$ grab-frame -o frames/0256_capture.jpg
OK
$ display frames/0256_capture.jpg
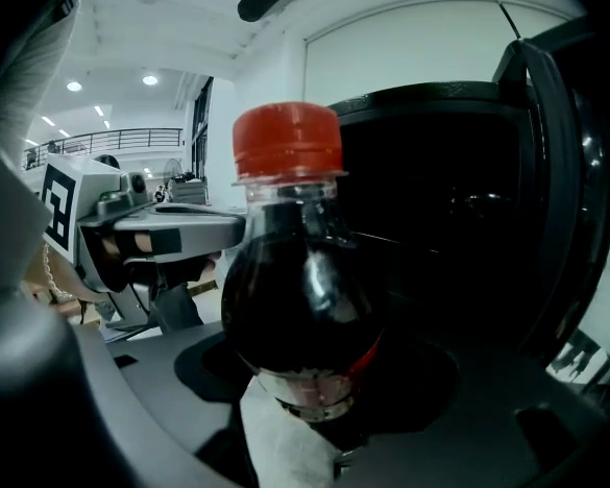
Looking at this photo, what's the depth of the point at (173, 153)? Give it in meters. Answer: 4.5 m
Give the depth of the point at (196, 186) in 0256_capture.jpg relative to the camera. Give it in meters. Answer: 1.9 m
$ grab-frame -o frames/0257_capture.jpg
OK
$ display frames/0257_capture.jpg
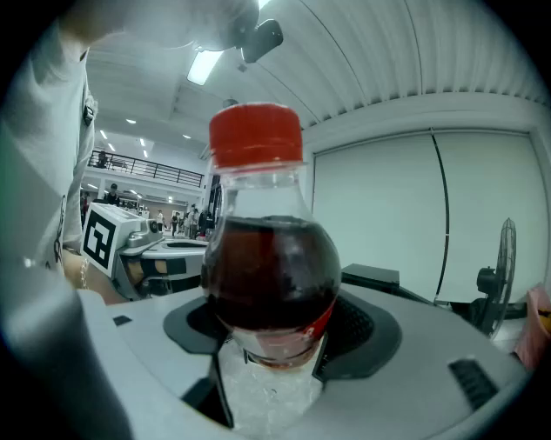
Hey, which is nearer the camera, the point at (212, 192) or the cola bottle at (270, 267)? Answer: the cola bottle at (270, 267)
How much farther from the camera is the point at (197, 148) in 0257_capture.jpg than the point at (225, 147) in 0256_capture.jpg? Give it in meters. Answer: 3.7 m
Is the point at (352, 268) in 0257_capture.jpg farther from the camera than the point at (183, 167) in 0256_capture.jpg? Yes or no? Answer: no
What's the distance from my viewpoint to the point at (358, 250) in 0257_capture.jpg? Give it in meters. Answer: 1.4 m
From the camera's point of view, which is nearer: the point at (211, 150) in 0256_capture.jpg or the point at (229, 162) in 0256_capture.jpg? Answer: the point at (229, 162) in 0256_capture.jpg
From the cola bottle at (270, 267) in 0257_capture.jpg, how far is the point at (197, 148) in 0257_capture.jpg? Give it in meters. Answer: 7.7 m
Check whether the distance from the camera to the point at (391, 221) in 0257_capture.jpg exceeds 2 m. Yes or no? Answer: no
